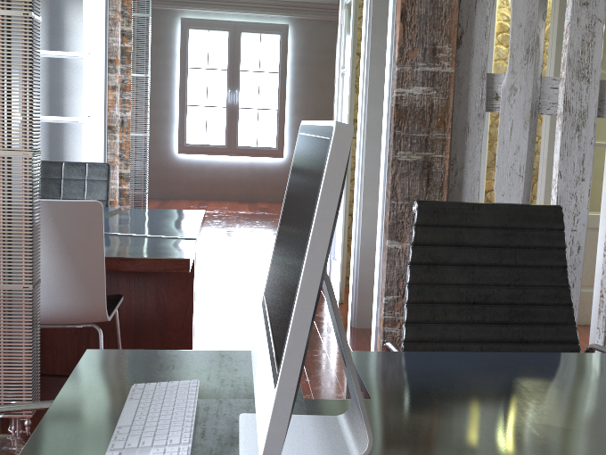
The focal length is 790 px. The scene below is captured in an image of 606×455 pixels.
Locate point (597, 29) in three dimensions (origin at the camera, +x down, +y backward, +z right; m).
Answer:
(-0.61, -2.41, 0.92)

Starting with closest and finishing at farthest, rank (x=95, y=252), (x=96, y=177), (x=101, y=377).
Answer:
(x=101, y=377)
(x=95, y=252)
(x=96, y=177)

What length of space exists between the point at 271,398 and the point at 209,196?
11.2 meters

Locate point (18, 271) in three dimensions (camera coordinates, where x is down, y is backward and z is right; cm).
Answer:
(13, -238, -84)

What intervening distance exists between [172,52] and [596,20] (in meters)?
9.97

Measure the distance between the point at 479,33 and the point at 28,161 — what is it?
1.42 m

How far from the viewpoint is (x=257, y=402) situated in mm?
1126

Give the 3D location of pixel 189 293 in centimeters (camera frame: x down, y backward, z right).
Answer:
(30, -362, -52)

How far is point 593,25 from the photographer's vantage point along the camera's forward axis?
7.89ft

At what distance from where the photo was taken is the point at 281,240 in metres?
1.28

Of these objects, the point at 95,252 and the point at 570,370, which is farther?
the point at 95,252

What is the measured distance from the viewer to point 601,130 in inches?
299

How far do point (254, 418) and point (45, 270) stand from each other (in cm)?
175

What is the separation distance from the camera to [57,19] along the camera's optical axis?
5.64 metres

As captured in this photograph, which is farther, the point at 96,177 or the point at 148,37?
the point at 148,37

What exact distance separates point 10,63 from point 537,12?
1.57 meters

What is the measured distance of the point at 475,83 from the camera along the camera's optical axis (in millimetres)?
2395

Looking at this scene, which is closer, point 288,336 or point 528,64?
point 288,336

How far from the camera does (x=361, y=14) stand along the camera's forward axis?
5796 mm

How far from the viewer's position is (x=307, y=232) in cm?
95

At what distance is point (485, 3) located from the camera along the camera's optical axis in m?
2.36

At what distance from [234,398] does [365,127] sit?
3.40 meters

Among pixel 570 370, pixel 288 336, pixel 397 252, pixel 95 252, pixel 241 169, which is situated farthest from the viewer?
pixel 241 169
